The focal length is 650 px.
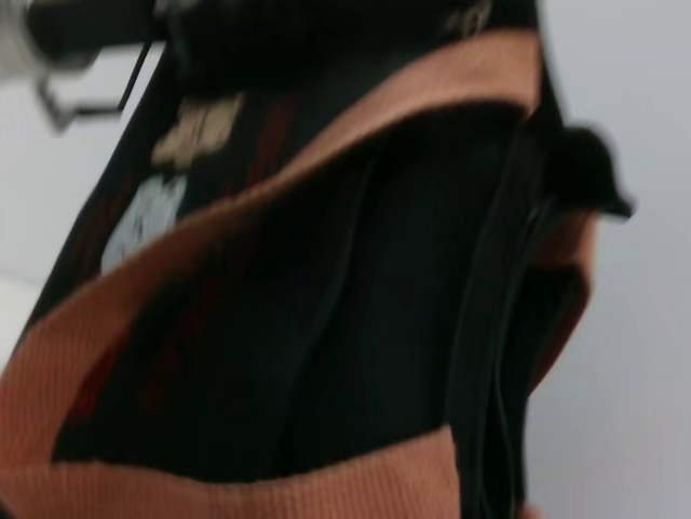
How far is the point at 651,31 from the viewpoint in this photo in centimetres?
60.2

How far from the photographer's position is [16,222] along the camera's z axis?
830mm

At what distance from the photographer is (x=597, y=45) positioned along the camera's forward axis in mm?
611

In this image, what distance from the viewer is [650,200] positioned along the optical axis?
1.832ft

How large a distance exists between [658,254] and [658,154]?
9.1 cm

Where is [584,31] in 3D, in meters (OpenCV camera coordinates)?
(0.217, -0.214, 0.618)

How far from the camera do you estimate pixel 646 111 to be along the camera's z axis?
1.909 ft

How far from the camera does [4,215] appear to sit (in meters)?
0.82

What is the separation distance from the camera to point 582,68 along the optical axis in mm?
609

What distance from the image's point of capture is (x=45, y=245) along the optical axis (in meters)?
0.87

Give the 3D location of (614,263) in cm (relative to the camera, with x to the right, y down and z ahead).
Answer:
(21.9, 0.2, 55.0)

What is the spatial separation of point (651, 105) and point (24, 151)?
68.8 centimetres

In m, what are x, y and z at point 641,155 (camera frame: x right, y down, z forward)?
(0.250, -0.092, 0.572)

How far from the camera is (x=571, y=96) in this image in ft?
1.98
